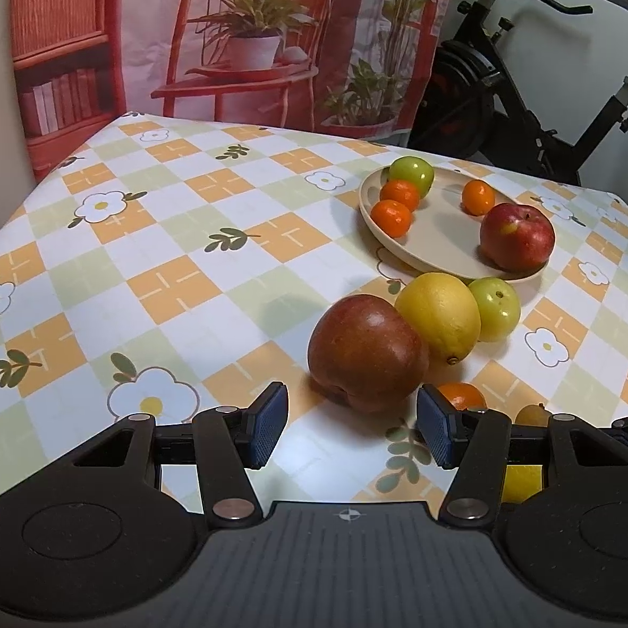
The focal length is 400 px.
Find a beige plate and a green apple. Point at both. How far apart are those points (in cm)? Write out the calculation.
Beige plate: at (442, 239), depth ≈ 37.2 cm
Green apple: at (498, 302), depth ≈ 26.9 cm
Offset across the image ≈ 6.1 cm
Depth offset = 37.2 - 26.9 = 10.3 cm
Straight-line distance = sqrt(offset across the image^2 + depth offset^2) = sqrt(6.1^2 + 10.3^2) = 12.0 cm
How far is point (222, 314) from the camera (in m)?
0.27
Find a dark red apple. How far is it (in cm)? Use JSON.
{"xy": [516, 235], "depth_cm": 31.5}
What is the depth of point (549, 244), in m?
0.32
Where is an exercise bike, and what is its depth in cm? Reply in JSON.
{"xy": [459, 122], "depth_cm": 134.2}
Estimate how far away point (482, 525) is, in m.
0.06
